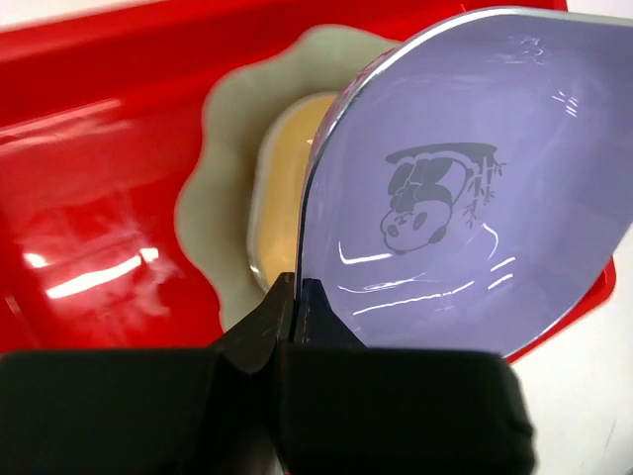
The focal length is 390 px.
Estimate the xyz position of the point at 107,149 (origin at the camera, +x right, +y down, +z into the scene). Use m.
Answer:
(-0.134, -0.059, 0.248)

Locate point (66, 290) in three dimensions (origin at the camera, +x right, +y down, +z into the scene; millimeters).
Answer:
(-160, 32, 247)

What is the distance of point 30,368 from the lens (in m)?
0.033

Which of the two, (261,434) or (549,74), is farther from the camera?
(549,74)

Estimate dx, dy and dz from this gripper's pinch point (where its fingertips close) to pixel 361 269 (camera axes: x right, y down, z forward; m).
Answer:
(0.025, -0.005, 0.014)

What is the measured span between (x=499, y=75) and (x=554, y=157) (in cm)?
4.6

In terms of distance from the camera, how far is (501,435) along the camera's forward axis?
0.097 feet

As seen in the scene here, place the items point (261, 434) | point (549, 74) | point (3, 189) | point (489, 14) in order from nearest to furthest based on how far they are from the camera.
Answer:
point (261, 434) → point (489, 14) → point (549, 74) → point (3, 189)

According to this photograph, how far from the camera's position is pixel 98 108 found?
0.795 ft

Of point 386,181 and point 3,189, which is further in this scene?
point 3,189

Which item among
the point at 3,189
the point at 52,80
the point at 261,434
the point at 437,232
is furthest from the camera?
the point at 3,189

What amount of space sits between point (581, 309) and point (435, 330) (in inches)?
8.11

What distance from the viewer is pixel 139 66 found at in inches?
8.65

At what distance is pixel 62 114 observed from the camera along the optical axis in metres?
0.235

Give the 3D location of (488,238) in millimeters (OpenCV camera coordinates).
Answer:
(74, -1, 167)

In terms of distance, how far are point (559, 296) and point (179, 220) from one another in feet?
0.623

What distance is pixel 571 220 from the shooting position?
162mm

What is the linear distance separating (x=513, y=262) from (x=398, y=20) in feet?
0.759

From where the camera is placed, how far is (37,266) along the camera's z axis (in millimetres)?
240

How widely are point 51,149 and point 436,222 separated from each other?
0.231m

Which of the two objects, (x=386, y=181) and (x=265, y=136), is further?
(x=265, y=136)

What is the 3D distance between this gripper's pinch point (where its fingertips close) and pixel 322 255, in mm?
15

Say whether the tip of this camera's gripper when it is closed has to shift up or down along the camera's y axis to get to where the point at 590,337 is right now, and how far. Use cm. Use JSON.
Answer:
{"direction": "down", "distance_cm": 9.4}

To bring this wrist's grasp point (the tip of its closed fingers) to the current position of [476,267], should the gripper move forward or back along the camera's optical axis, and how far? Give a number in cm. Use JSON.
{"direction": "forward", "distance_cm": 2.6}

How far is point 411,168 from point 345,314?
0.227 ft

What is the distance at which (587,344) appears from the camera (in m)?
0.437

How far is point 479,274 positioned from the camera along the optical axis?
178 mm
